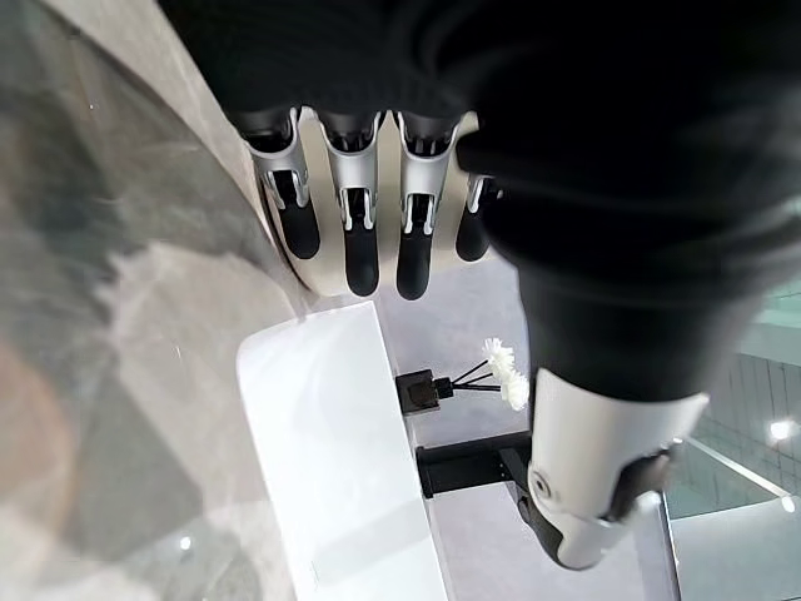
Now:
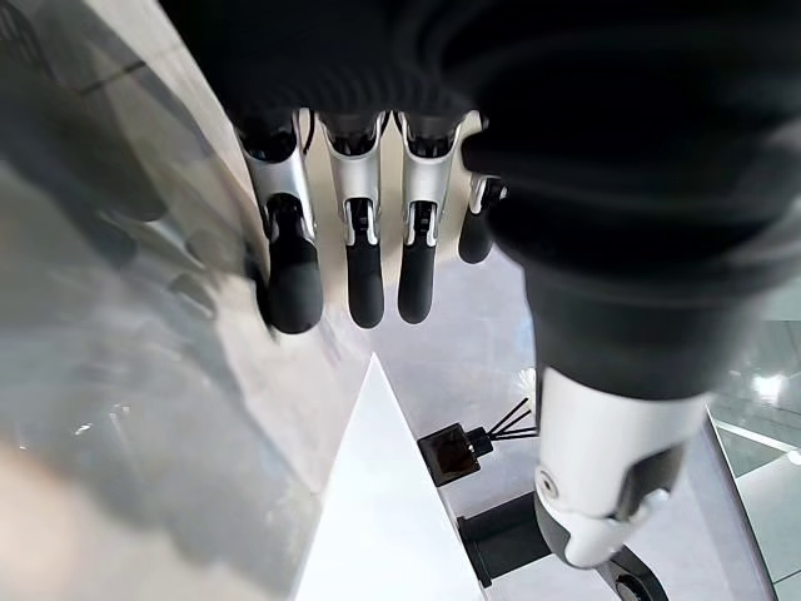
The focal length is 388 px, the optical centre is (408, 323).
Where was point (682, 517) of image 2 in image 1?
hidden
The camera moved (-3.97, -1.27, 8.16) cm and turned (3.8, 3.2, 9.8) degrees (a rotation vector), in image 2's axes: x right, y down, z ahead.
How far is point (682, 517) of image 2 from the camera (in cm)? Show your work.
Same point in image 1: hidden, so can't triangulate
Depth ≈ 49.5 cm
